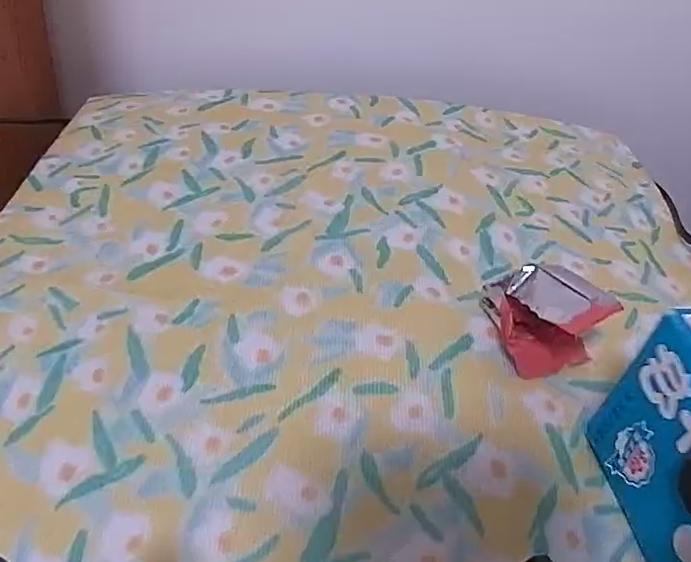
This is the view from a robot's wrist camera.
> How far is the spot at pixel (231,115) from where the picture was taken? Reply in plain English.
I'd estimate 370 mm.
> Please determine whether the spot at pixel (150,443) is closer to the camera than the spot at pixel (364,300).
yes
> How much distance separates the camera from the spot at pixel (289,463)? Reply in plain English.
About 194 mm from the camera.
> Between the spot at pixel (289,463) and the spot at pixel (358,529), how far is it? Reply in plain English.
It comes to 33 mm.
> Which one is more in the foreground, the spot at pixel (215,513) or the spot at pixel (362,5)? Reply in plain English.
Looks like the spot at pixel (215,513).
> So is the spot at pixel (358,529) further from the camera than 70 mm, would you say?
yes
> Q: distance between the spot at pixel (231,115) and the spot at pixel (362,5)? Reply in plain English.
It's about 124 mm.
